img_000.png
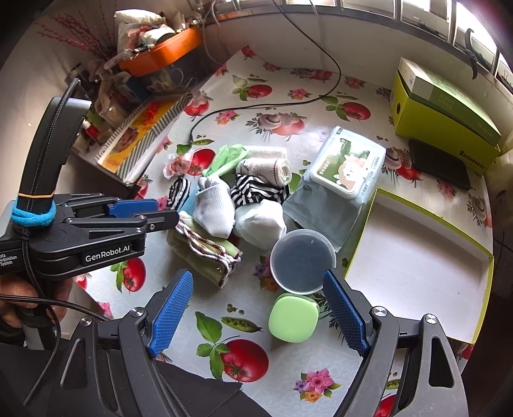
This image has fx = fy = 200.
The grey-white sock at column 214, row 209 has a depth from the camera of 25 centimeters.
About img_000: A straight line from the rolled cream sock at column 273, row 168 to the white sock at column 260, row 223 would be 8 centimeters long.
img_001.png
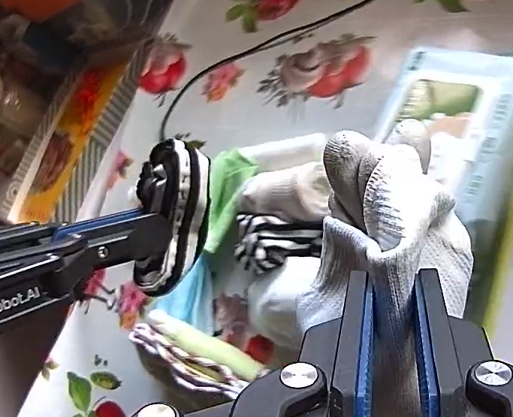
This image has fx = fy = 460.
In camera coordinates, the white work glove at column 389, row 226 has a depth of 12 centimeters.
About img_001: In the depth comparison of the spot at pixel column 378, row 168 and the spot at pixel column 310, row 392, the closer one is the spot at pixel column 310, row 392.
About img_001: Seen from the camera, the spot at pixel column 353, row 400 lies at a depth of 8 centimeters.
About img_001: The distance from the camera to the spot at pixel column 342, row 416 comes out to 8 centimeters.
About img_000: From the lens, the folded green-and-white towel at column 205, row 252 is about 24 centimeters away.
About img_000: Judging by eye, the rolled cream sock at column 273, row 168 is 26 centimeters from the camera.
